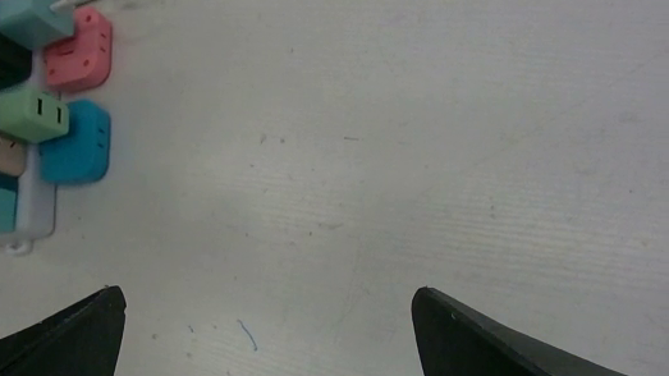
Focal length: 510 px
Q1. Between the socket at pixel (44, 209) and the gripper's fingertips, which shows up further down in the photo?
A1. the gripper's fingertips

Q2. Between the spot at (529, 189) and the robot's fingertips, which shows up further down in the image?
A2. the robot's fingertips

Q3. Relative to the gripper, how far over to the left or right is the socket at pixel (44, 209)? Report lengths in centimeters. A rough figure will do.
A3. left 19 centimeters

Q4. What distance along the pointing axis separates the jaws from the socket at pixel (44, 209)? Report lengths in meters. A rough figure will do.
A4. ~0.20 meters

